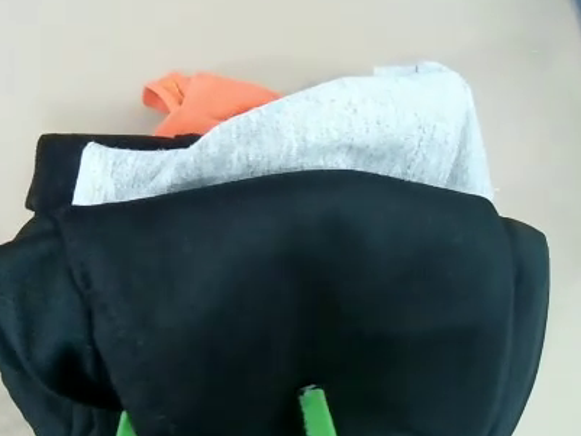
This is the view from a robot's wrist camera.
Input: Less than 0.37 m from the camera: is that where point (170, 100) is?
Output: Yes
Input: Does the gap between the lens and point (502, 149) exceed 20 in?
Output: No
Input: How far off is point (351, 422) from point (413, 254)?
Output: About 50 mm
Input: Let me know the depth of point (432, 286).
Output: About 133 mm
